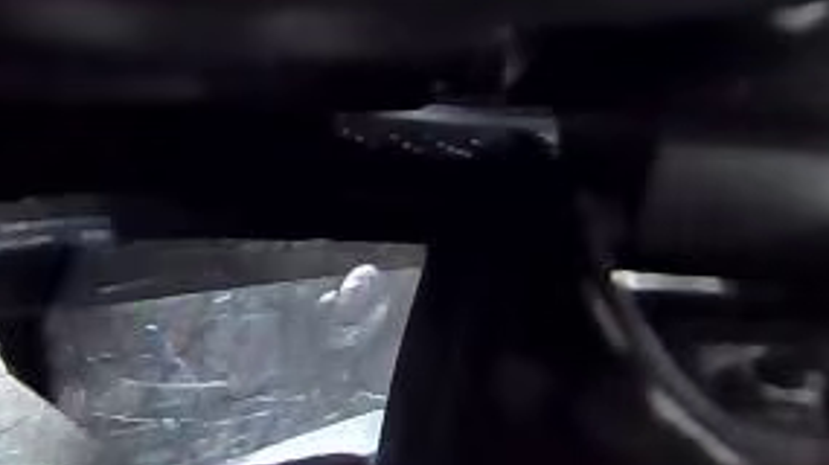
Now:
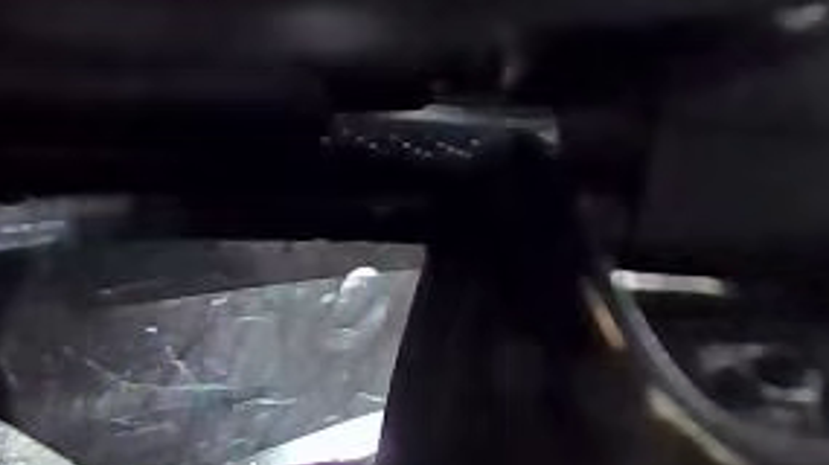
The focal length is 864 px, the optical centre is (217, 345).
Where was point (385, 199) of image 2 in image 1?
on the gripper
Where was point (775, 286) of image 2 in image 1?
on the gripper
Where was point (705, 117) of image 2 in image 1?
on the gripper
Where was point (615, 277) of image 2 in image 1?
on the gripper
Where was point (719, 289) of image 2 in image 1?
on the gripper
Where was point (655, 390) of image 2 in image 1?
on the gripper
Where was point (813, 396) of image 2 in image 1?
on the gripper
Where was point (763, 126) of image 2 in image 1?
on the gripper
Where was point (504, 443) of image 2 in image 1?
on the gripper
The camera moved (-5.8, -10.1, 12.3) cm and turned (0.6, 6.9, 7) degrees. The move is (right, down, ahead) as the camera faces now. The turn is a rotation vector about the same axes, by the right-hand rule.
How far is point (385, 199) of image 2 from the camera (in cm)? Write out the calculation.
Match in image 1: it moves with the camera, so can't triangulate
Estimated depth: about 7.0 cm
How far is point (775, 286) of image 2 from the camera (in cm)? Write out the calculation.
Match in image 1: it moves with the camera, so can't triangulate
Estimated depth: about 5.5 cm
